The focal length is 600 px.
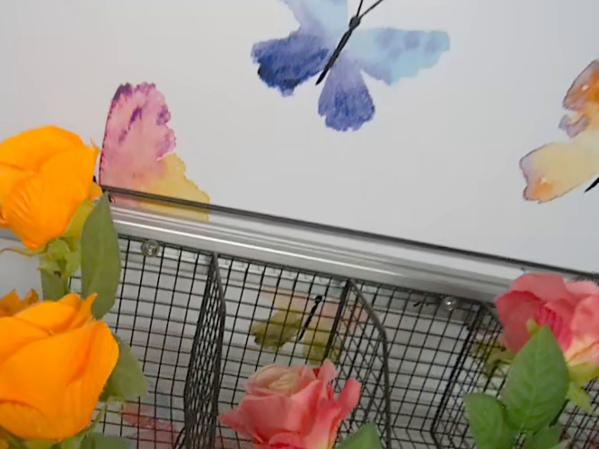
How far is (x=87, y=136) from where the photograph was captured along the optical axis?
1.408ft

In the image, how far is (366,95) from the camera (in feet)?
1.530

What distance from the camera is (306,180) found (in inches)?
18.94

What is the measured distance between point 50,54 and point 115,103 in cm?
5.5

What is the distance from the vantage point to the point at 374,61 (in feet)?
1.504

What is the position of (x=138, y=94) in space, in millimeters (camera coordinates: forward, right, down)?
(428, -119, -88)

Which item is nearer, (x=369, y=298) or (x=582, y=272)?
(x=369, y=298)

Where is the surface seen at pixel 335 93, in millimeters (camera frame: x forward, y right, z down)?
(461, 22, -90)

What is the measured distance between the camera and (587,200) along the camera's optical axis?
54.0 centimetres

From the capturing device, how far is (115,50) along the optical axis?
0.413 m

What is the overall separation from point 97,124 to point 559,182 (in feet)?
1.207

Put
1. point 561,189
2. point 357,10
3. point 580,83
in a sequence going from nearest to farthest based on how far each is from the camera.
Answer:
point 357,10 → point 580,83 → point 561,189

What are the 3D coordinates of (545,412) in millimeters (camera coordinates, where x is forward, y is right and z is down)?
(392, 143, 107)

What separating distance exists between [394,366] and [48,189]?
35.9 cm

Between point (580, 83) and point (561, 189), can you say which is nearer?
point (580, 83)

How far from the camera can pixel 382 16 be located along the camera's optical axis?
44.7 cm

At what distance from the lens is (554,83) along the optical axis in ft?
1.623

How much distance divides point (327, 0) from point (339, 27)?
0.79 inches

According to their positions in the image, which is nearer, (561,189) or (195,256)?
(195,256)

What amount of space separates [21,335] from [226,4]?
27.4cm

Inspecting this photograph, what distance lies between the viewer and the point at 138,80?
424 millimetres

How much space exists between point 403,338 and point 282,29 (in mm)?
268

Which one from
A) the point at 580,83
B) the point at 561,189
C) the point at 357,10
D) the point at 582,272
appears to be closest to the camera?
the point at 357,10
